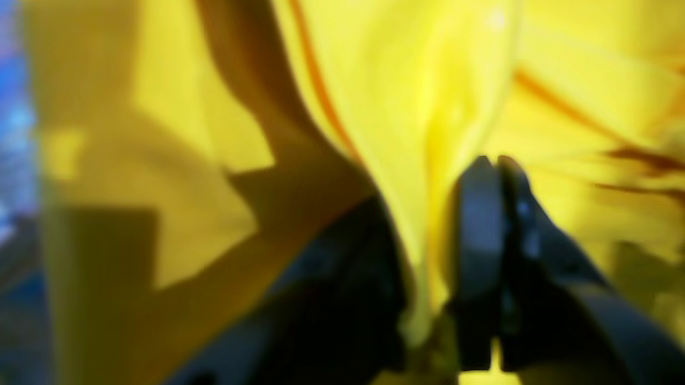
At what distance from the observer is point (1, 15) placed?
15.7cm

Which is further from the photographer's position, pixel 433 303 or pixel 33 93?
pixel 33 93

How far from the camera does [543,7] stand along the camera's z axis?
0.704 feet

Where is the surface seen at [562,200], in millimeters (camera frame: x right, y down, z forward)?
(100, 3, 219)

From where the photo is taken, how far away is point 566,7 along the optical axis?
0.717 ft

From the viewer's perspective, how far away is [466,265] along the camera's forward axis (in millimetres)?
91

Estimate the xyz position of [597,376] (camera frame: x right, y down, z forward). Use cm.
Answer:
(3.5, 2.5, 6.4)

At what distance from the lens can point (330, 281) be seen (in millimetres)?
85

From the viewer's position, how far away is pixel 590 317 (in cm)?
6.6

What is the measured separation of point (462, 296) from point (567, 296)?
2.3 cm

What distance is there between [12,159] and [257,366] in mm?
120

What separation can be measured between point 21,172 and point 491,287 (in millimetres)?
131

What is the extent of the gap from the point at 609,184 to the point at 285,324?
0.202 meters

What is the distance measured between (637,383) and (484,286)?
3.9 centimetres

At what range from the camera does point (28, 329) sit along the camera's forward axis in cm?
16.3

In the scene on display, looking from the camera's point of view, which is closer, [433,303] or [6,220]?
[433,303]

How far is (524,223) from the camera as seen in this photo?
0.299ft

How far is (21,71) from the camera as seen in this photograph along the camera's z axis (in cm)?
15.7

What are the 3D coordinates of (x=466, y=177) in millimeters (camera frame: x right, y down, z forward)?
(26, -3, 102)
